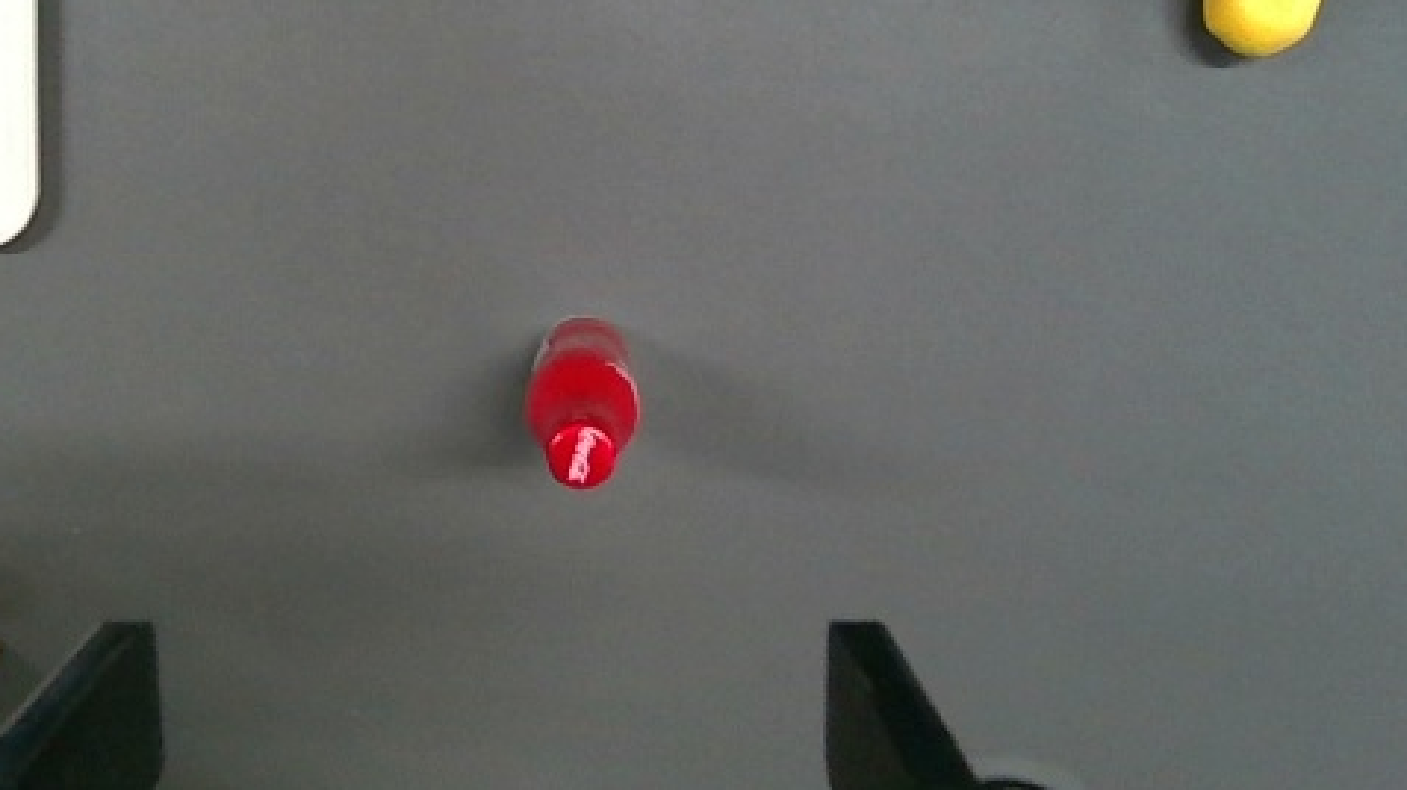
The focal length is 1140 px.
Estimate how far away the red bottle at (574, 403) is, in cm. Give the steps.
Physical size: about 4.9 cm
Edges: (526, 403), (638, 403)
Size in pixels = 638 - 526 = 112 px
Depth = focal length * physical size / size in pixels = 1140 * 4.9 / 112 = 49.9 cm
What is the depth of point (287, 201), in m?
0.621
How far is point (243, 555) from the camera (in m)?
0.643
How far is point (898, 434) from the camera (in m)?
0.630
